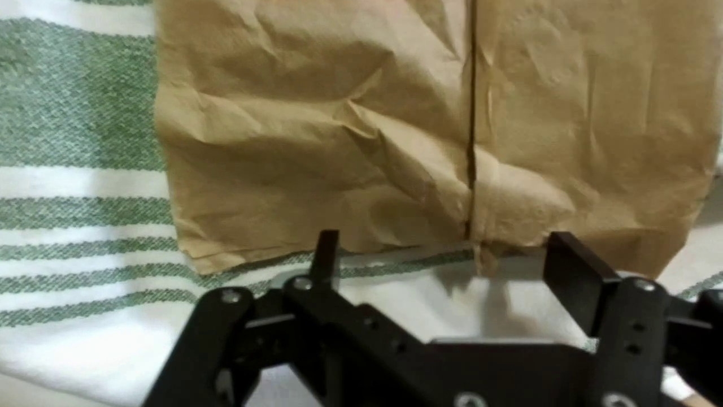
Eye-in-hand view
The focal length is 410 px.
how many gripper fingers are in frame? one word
Two

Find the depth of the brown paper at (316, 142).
154 mm.

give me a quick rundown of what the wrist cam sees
A crumpled piece of brown paper, possibly a bag, lies on a green and white striped cloth. A black two-fingered gripper reaches in from the bottom edge, with its fingers apart. Nothing appears to be held between them.

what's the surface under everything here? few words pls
Striped cloth or towel

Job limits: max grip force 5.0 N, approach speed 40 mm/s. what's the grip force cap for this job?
The grip force is capped at 5.0 N.

